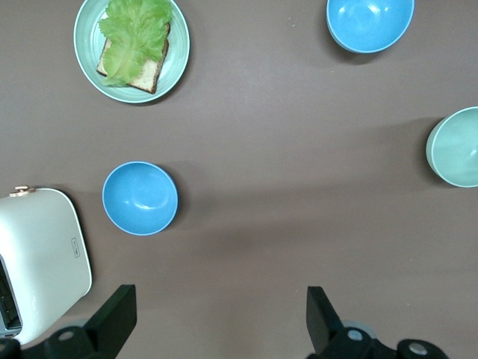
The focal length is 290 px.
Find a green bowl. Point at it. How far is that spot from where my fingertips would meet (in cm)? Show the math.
Where the fingertips would meet: at (223, 292), depth ≈ 16.4 cm
Green bowl: at (457, 146), depth ≈ 52.7 cm
Forward = object depth − fingertip depth = 52.7 − 16.4 = 36.3 cm
Right of the fingertips ≈ 40.7 cm
Down from the fingertips ≈ -12.9 cm
Total distance = √(forward² + right² + down²) = √(36.3² + 40.7² + (-12.9)²) = 56.0 cm
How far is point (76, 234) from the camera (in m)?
0.549
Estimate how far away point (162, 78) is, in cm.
51.7
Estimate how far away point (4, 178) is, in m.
0.565
